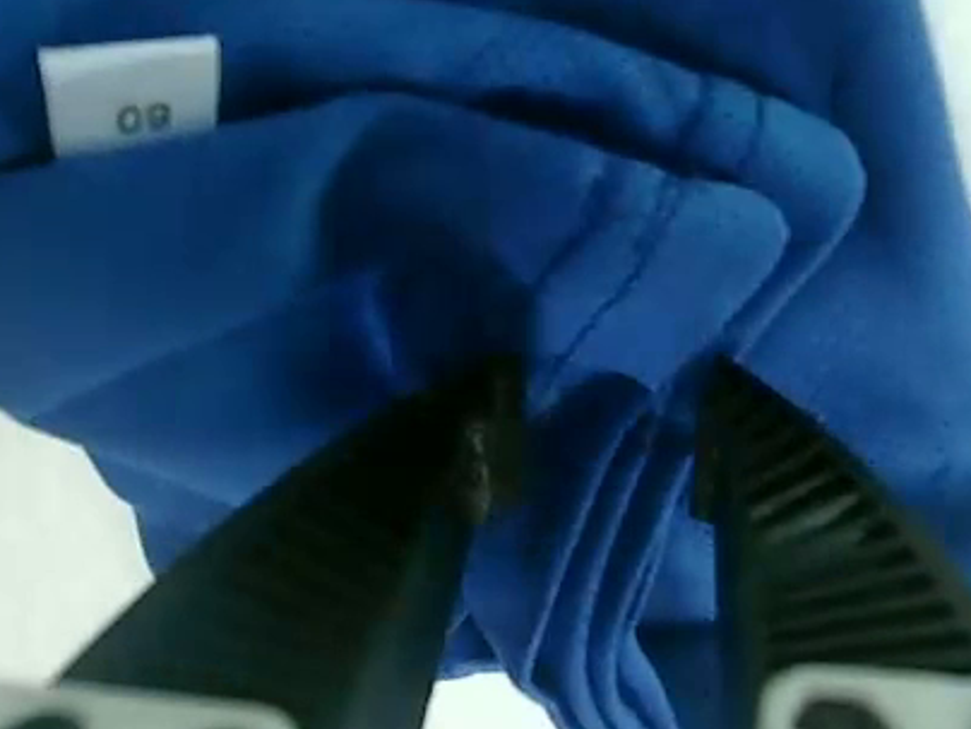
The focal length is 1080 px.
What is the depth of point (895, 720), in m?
0.075
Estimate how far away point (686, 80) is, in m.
0.132
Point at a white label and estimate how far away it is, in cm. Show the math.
Location: (130, 97)
Endpoints: (127, 43), (139, 141)
Apparent size = √((139 − 127)² + (141 − 43)²) = 99 px
Real size ≈ 1.2 cm
Depth = focal length × real size / apparent size = 1080 × 1.2 / 99 = 13.1 cm
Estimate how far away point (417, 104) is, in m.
0.129
